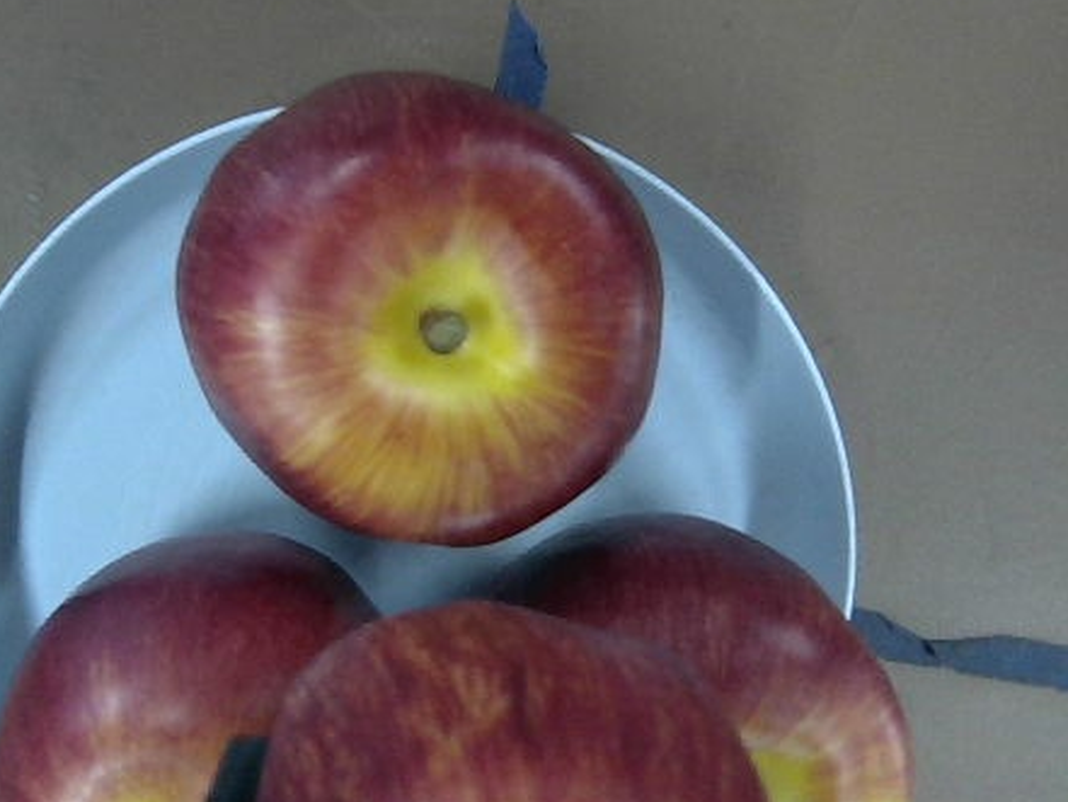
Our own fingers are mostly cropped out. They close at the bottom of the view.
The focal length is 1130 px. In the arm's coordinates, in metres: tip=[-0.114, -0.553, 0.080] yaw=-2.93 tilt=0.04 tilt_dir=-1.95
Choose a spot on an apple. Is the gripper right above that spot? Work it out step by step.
Apple: at (519, 798)
Where the gripper would land: (429, 633)
Gap right in the image ≈ 0.002 m
Gap up in the image ≈ 0.023 m (as if seen from straight overhead; perspective puts the point's pixel below the landing spot)
Image right, in the arm's axes = (cos(yaw), sin(yaw)) = (cos(-2.93), sin(-2.93)) = (-0.978, -0.210)
Image up, in the arm's axes = (-sin(yaw), cos(yaw)) = (0.210, -0.978)
Move = gap right × image right + gap up × image up = 0.002 × (-0.978, -0.210) + 0.023 × (0.210, -0.978) = (0.003, -0.023) m
Target = tip + move = (-0.114, -0.553) + (0.003, -0.023) = (-0.111, -0.576) m
Distance to move = √(0.003² + (-0.023)²) = 0.023 m
Lined up (within 0.02 m)? 0.023 ≥ 0.02, so no
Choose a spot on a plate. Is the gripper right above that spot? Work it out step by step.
Plate: at (83, 439)
Where the gripper would land: (429, 633)
Gap right in the image ≈ -0.069 m
Gap up in the image ≈ 0.045 m
Image right, in the arm's axes = (cos(yaw), sin(yaw)) = (cos(-2.93), sin(-2.93)) = (-0.978, -0.210)
Image up, in the arm's axes = (-sin(yaw), cos(yaw)) = (0.210, -0.978)
Move = gap right × image right + gap up × image up = -0.069 × (-0.978, -0.210) + 0.045 × (0.210, -0.978) = (0.077, -0.030) m
Target = tip + move = (-0.114, -0.553) + (0.077, -0.030) = (-0.037, -0.583) m
Distance to move = √(0.077² + (-0.030)²) = 0.083 m
Lined up (within 0.02 m)? 0.083 ≥ 0.02, so no
